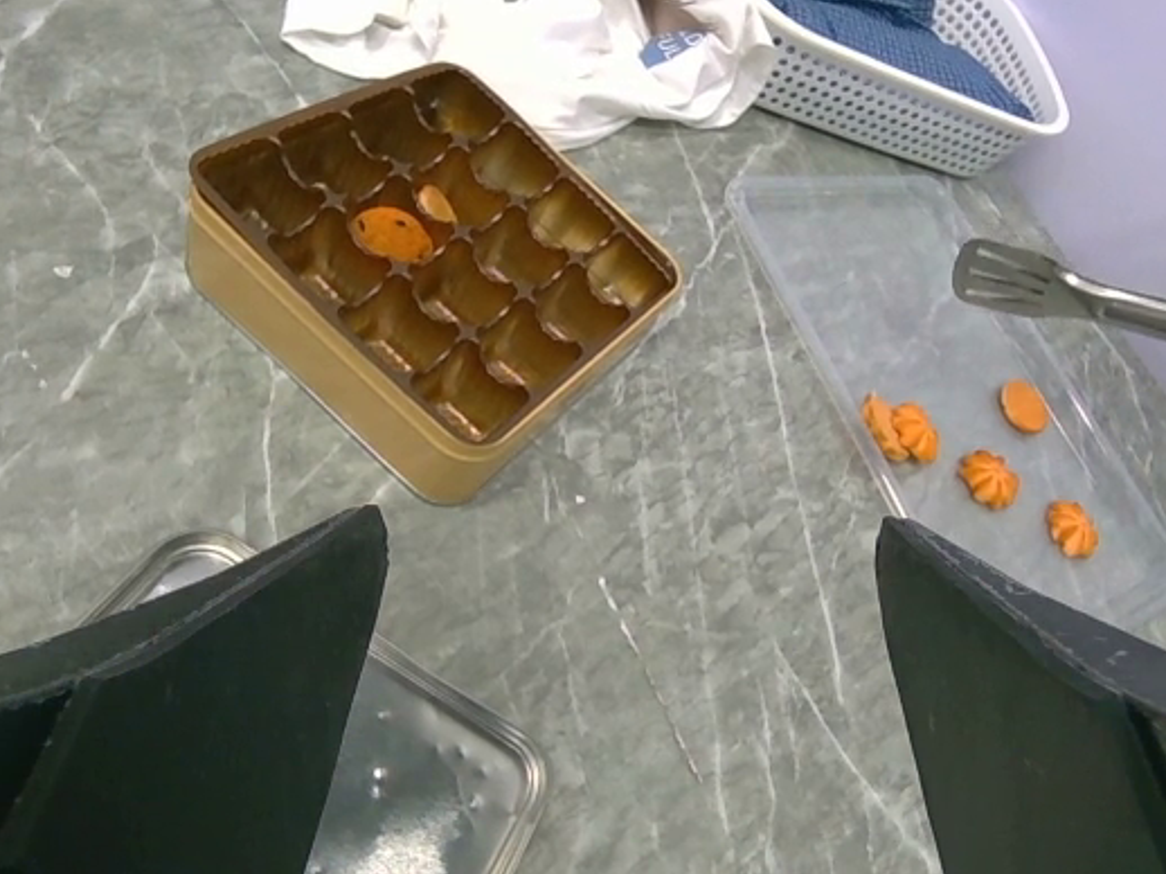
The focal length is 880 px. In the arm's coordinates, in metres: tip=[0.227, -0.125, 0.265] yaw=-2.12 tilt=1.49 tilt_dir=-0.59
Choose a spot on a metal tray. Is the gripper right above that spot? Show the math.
Metal tray: pixel (437, 785)
Going straight down, the gripper lands at: (361, 808)
Error right in the image ≈ 0.029 m
Error up in the image ≈ 0.012 m
Image right, in the arm's axes = (cos(yaw), sin(yaw)) = (cos(-2.12), sin(-2.12)) = (-0.522, -0.853)
Image up, in the arm's axes = (-sin(yaw), cos(yaw)) = (0.853, -0.522)
Move = error right × image right + error up × image up = 0.029 × (-0.522, -0.853) + 0.012 × (0.853, -0.522) = (-0.005, -0.031) m
Goal = tip + move = (0.227, -0.125) + (-0.005, -0.031) = (0.222, -0.156) m
Length of the move = √((-0.005)² + (-0.031)²) = 0.031 m
Lined up (within 0.02 m)? 0.031 ≥ 0.02, so no
